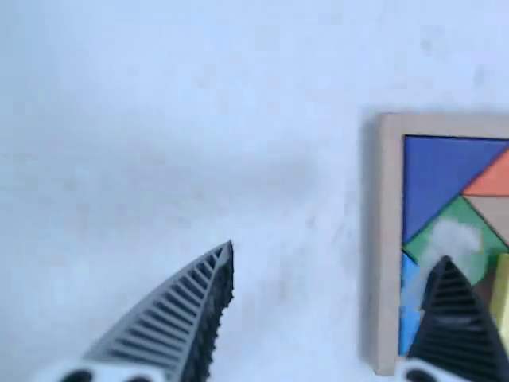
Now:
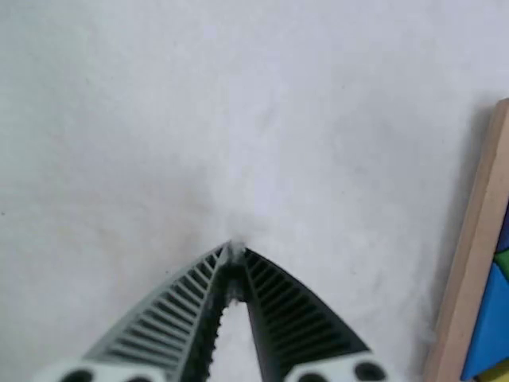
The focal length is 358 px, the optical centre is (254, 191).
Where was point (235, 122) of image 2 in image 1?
[175, 83]
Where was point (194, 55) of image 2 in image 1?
[136, 25]
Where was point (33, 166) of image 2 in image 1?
[0, 132]
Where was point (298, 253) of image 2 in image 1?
[238, 195]
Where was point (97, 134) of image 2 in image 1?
[55, 100]
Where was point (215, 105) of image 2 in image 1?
[157, 69]
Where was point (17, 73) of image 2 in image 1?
out of view
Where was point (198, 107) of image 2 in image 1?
[142, 72]
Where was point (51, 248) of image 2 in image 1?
[22, 204]
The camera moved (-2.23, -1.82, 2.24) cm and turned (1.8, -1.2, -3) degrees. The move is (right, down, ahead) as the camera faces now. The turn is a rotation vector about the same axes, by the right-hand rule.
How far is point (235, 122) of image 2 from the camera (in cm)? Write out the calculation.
Match in image 1: (175, 83)
Lens distortion: small
Without the rotation = (175, 83) rotated by (-1.8, 1.2, 3) degrees = (189, 92)
Parallax in x = 189 - 235 = -46 px
Pixels from centre = 189 - 254 = -65 px
Depth = (focal length * move right - pixels from centre * move ahead) / parallax = (358 * (-2.23) - (-65) * 2.24) / (-46) = (-798.34 - (-145.6)) / (-46) = -652.74 / (-46) = 14.2 cm
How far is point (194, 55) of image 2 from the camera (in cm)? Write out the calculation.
Match in image 1: (136, 25)
Lens distortion: small
Without the rotation = (136, 25) rotated by (-1.8, 1.2, 3) degrees = (154, 34)
Parallax in x = 154 - 194 = -40 px
Pixels from centre = 154 - 254 = -100 px
Depth = (focal length * move right - pixels from centre * move ahead) / parallax = (358 * (-2.23) - (-100) * 2.24) / (-40) = (-798.34 - (-224)) / (-40) = -574.34 / (-40) = 14.4 cm
